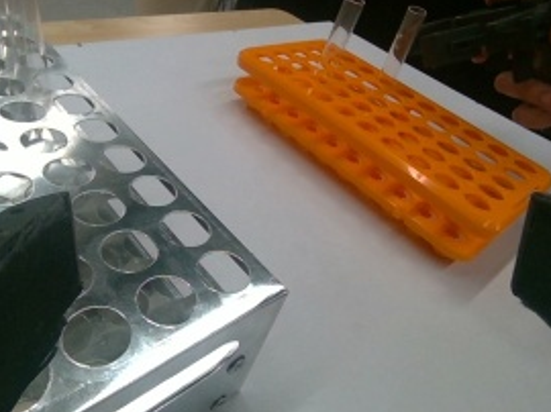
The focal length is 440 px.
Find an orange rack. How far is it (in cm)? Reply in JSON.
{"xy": [445, 178], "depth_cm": 29.6}
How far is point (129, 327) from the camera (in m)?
0.130
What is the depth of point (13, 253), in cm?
6.7
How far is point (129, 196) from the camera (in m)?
0.172
